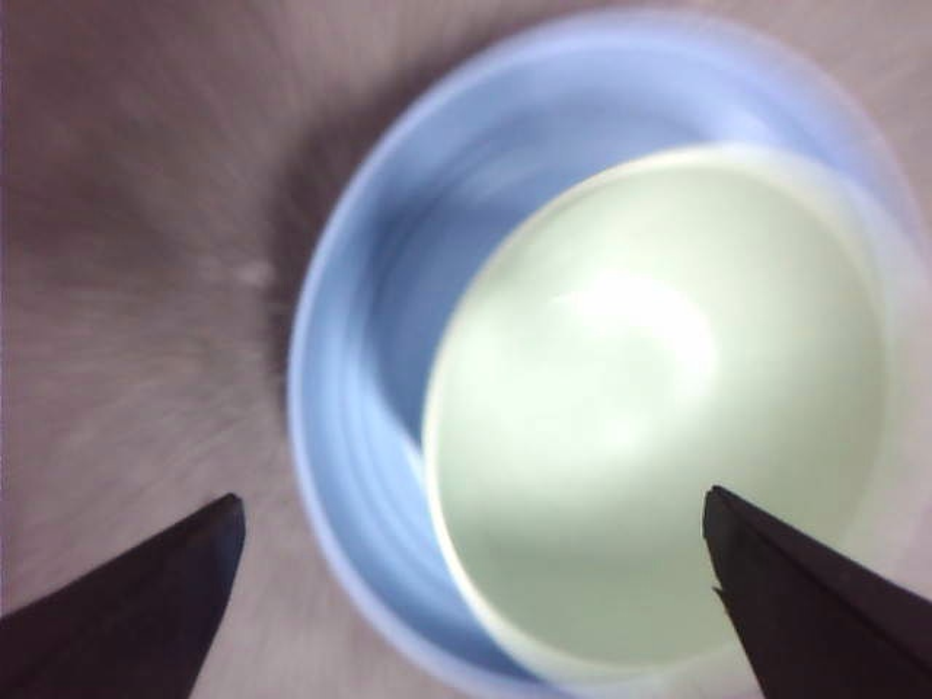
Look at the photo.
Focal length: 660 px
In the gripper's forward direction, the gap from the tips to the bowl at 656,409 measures 3.9 in.
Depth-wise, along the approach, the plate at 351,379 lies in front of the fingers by 2.9 in.
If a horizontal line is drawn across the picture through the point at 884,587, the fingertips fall above it.
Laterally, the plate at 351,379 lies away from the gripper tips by 1.5 in left.
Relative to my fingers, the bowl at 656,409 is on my right.
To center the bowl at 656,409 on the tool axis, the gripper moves 2.4 in right and 1.1 in down.
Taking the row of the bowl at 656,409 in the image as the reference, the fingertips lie below it.
